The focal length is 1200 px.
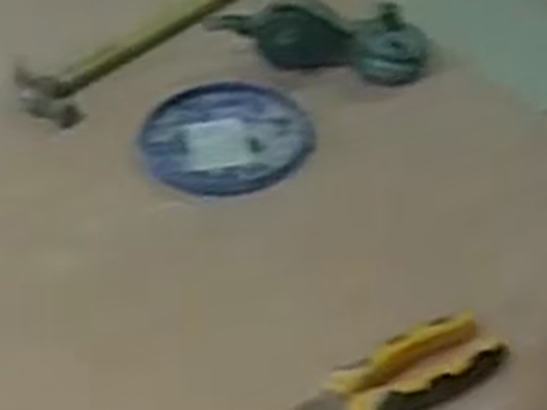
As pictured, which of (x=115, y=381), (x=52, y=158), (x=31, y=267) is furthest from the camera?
(x=52, y=158)

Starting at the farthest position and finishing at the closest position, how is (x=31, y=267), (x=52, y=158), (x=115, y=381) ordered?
1. (x=52, y=158)
2. (x=31, y=267)
3. (x=115, y=381)

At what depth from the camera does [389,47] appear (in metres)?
1.123

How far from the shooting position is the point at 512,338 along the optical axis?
875mm

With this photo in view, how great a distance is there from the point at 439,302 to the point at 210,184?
222mm

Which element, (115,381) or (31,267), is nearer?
(115,381)

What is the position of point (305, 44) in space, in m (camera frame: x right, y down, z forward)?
(0.030, -0.150, 1.133)

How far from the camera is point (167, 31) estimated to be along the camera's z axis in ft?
3.982

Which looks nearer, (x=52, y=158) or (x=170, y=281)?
(x=170, y=281)

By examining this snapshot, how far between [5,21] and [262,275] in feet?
1.973

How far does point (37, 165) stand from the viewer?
41.30 inches

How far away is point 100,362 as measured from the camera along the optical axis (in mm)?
851

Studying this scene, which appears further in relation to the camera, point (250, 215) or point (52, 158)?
point (52, 158)

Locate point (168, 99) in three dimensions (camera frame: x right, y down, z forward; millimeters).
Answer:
(-98, -98, 1121)

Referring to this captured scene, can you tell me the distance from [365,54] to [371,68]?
1.5 centimetres

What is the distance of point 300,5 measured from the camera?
113.3 cm

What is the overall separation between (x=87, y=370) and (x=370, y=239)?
23.5cm

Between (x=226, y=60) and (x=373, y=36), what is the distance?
14.1 centimetres

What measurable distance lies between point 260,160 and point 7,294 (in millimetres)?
264

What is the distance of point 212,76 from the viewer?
1.141 meters

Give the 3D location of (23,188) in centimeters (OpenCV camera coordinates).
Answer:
(-21.2, -1.4, 101.7)

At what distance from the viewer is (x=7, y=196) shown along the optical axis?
1013mm

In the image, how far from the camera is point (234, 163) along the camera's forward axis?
1055 millimetres
